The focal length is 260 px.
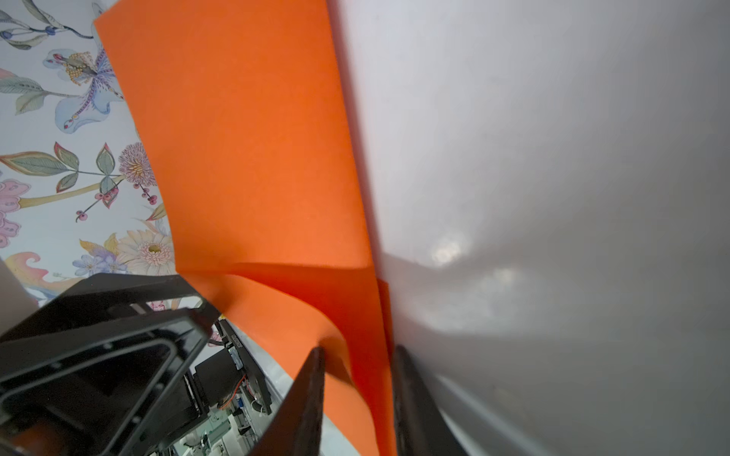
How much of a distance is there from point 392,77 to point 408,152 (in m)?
0.016

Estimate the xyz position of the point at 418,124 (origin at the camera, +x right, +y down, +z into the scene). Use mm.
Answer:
(14, -20, 58)

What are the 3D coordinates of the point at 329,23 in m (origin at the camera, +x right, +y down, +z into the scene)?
(-0.007, -0.046, 0.065)

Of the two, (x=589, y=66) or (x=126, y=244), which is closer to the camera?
(x=589, y=66)

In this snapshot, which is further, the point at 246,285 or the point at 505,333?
the point at 246,285

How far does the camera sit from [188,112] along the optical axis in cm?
9.8

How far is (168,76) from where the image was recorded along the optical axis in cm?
9.7

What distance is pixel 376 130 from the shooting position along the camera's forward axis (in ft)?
0.221

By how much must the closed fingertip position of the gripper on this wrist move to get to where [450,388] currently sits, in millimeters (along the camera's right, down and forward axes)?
(31, 0, -14)

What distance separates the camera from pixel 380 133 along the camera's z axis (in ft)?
0.219

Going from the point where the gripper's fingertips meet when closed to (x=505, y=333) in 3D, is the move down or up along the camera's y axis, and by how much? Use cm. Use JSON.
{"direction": "up", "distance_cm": 2.5}

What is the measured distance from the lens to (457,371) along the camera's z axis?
76 mm

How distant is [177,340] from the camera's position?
10.1 cm

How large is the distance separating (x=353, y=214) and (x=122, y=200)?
0.694m

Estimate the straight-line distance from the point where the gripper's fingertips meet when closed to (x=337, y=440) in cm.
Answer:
13.0

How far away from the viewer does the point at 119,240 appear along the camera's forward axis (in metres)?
0.555

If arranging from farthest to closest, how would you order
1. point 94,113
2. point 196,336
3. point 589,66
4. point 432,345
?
point 94,113 > point 196,336 > point 432,345 > point 589,66

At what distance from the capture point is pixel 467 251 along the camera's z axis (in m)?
0.061

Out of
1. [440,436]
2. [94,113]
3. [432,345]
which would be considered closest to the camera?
[440,436]

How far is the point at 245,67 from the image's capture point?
0.077 metres

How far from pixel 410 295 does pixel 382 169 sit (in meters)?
0.038

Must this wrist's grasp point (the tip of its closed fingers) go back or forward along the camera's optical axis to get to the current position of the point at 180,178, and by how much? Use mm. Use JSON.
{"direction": "forward", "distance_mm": 22}

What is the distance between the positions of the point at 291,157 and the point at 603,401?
0.089 m

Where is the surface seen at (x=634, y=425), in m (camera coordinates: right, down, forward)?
(0.051, 0.036, 0.046)

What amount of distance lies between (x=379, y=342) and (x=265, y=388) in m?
0.371

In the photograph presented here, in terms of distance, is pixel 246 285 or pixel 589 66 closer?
pixel 589 66

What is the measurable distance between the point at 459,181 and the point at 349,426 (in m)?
0.111
